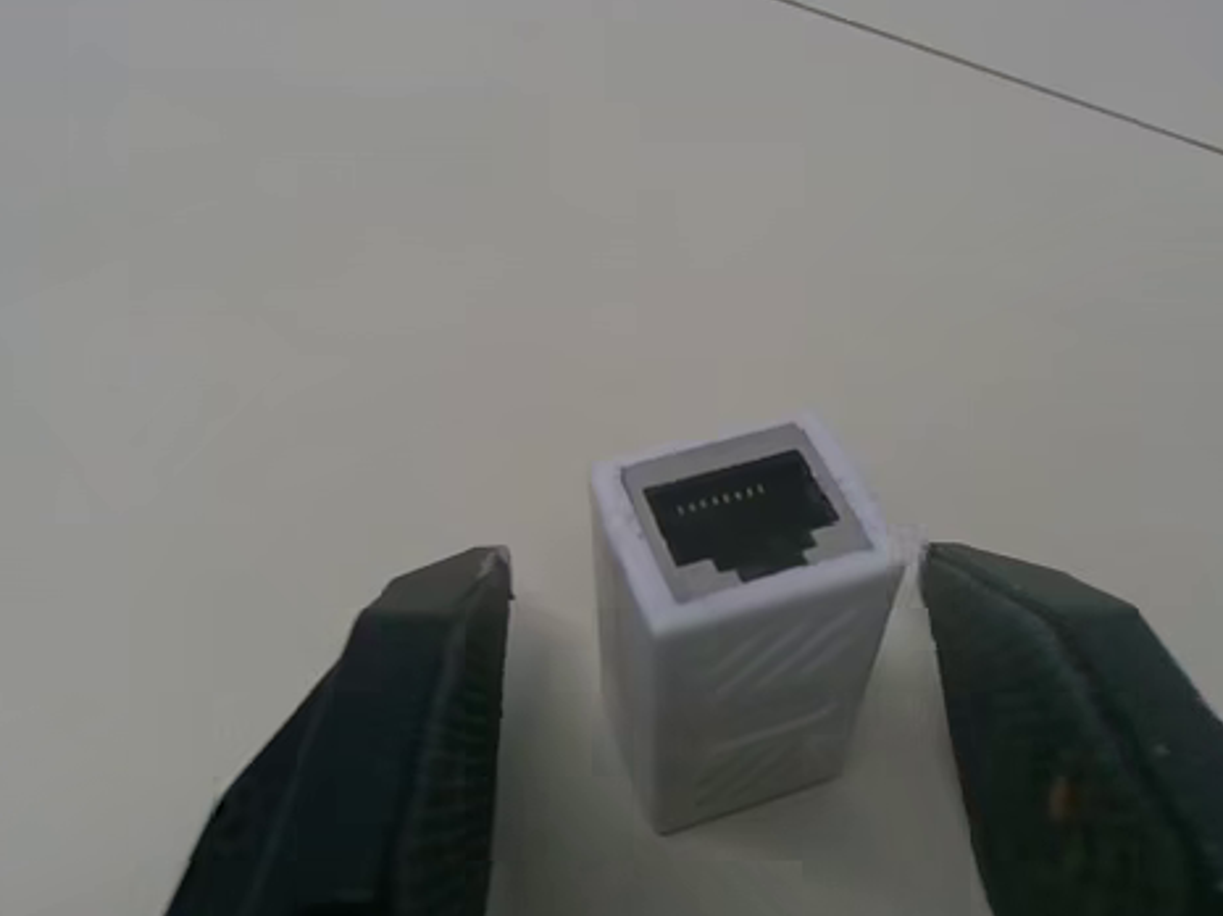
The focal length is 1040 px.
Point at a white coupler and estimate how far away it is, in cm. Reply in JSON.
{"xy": [737, 617], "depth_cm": 7.9}
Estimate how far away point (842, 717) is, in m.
0.092
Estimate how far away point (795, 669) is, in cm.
8.5
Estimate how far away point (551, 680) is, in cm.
10.7
